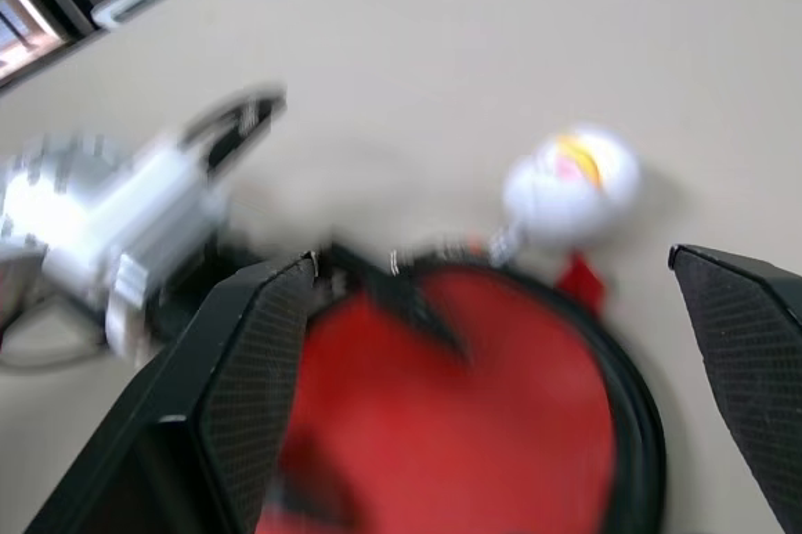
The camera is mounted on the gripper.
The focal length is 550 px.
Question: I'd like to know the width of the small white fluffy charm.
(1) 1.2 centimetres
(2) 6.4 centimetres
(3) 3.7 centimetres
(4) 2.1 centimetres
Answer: (2)

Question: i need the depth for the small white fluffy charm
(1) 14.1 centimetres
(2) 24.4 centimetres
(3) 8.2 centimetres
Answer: (2)

